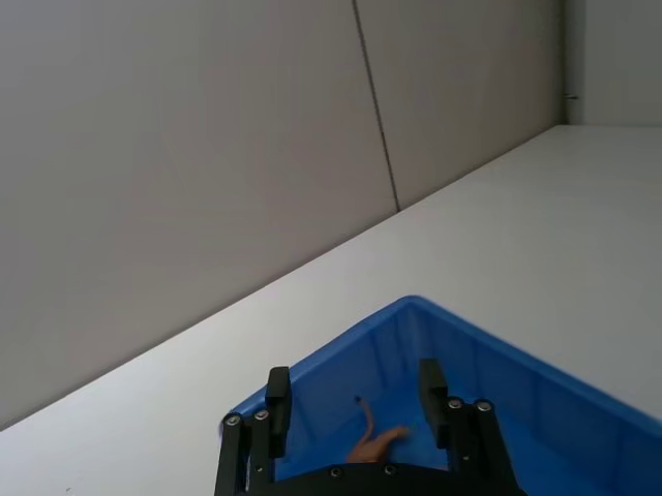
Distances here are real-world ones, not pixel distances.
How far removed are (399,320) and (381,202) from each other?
0.336m

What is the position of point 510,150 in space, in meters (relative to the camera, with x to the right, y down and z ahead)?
(0.337, -0.173, 0.770)

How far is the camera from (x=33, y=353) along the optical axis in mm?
425

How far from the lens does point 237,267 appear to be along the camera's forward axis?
1.739ft

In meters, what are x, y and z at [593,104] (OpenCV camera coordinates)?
(0.480, -0.252, 0.743)

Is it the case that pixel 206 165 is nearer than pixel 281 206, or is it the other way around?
pixel 206 165

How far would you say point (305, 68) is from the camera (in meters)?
0.515

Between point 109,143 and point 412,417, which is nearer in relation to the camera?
point 412,417

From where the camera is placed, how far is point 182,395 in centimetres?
39.8

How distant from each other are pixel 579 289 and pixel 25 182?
1.778 ft

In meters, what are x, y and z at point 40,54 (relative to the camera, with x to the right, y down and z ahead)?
(-0.269, -0.173, 0.372)

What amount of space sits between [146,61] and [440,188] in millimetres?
478

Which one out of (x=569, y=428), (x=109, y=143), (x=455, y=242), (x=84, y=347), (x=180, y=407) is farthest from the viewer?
(x=455, y=242)

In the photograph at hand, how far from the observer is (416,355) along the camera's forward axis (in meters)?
0.342

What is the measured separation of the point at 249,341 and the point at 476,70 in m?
0.558

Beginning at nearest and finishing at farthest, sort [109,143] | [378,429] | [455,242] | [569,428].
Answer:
[569,428], [378,429], [109,143], [455,242]

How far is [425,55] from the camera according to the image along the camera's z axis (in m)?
0.607

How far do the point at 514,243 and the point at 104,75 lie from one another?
0.482m

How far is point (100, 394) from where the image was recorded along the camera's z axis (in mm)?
430

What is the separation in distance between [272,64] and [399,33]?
20.5 centimetres

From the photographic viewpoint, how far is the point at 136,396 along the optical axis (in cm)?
41.3

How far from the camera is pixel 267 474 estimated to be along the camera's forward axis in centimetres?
13.3

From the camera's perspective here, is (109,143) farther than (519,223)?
No
